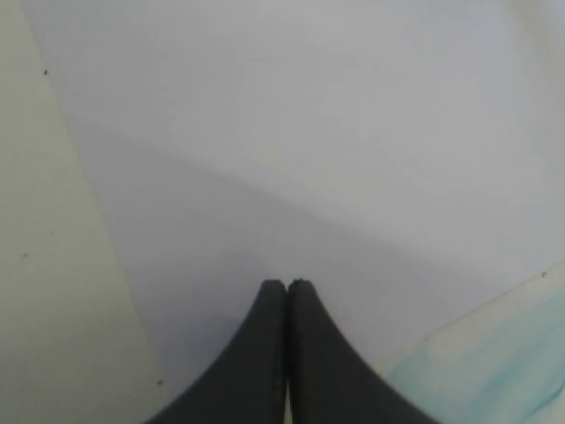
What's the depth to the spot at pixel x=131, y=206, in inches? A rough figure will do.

5 inches

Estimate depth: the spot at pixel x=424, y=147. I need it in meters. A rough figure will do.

0.16 meters

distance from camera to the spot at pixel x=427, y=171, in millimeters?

155 millimeters

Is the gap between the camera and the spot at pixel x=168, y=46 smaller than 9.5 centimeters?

no

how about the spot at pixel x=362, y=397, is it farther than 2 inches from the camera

yes

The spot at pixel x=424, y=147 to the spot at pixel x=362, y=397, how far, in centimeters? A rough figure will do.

11 centimeters

